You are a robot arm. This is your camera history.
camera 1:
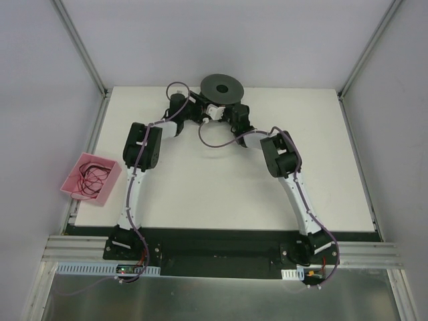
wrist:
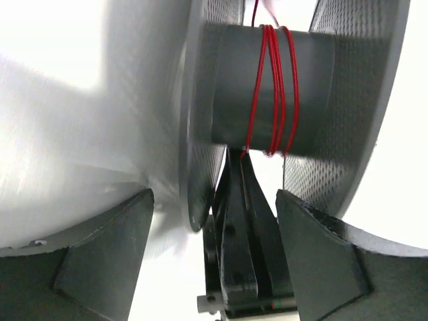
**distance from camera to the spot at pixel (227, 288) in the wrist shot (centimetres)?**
15.9 cm

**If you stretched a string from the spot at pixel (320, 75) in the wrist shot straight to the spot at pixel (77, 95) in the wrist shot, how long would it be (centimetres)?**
12.0 cm

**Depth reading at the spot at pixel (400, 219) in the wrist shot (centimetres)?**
69.0 cm

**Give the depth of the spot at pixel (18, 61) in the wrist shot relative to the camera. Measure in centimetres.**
6.6 cm

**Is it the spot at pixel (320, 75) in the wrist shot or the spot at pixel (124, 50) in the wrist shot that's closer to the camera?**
The spot at pixel (124, 50) in the wrist shot

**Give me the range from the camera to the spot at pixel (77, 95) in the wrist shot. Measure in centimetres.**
8.4 cm

